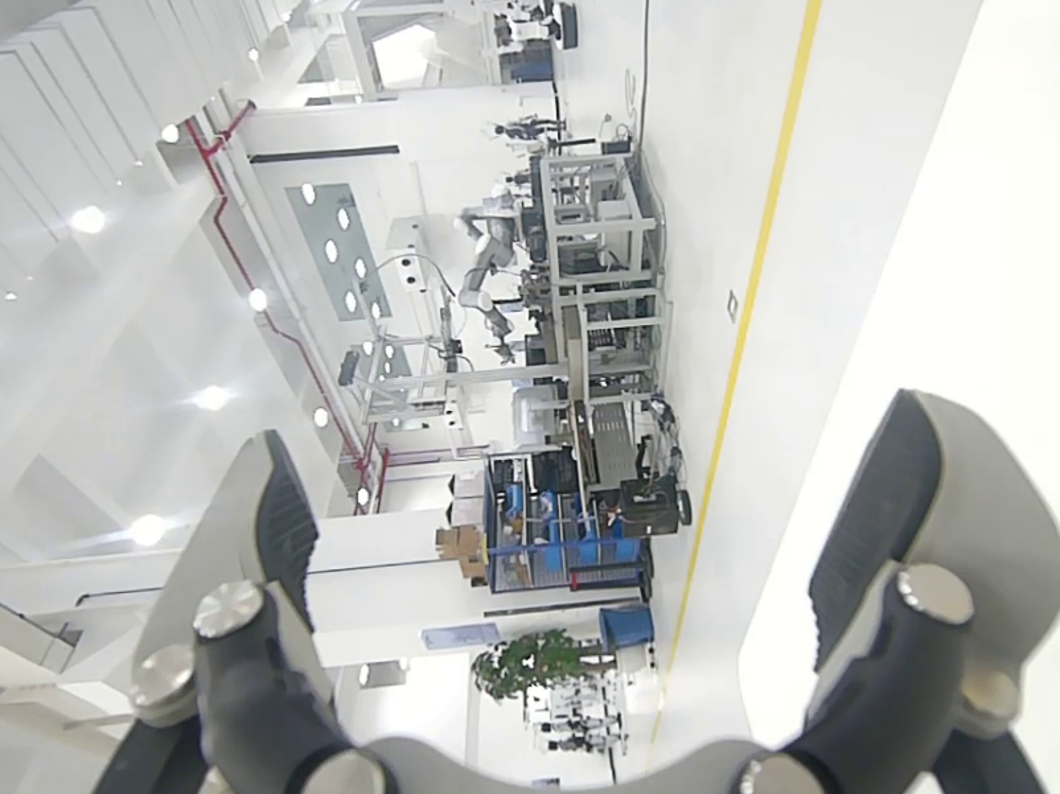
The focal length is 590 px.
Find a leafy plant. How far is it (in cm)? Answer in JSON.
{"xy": [543, 657], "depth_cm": 580.4}
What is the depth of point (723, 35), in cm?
259.7
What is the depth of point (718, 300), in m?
3.164
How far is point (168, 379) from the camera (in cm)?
493.2
